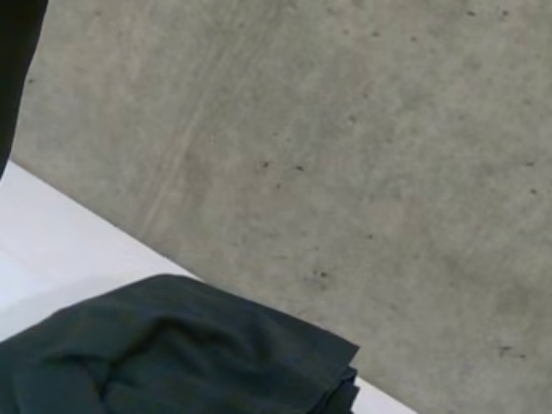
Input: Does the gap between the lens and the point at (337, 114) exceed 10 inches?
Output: Yes.
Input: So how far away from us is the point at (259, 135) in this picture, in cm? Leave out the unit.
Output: 69
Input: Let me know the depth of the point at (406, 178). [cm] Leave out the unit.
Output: 65
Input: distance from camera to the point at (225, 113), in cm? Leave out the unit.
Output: 70
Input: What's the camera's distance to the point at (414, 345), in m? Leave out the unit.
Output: 0.67
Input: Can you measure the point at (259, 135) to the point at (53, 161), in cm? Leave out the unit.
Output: 26
